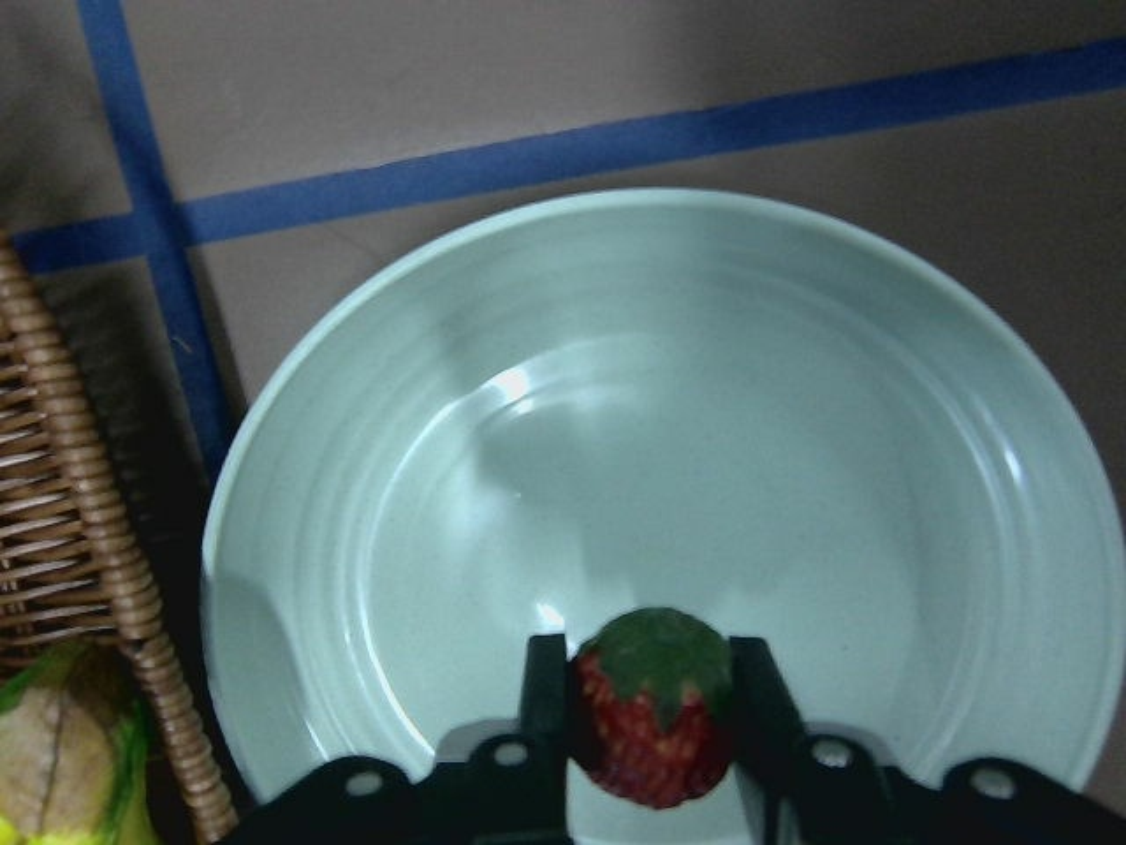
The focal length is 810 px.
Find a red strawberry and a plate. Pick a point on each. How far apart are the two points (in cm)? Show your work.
Red strawberry: at (655, 669), depth: about 13.3 cm
Plate: at (709, 404), depth: about 19.0 cm
Difference across the image: about 4.8 cm
Depth difference = 19.0 - 13.3 = 5.7 cm
Straight-line distance = sqrt(difference across the image^2 + depth difference^2) = sqrt(4.8^2 + 5.7^2) = 7.5 cm
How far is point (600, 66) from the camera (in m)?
0.176
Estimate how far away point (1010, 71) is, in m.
0.173
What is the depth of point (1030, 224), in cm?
18.0
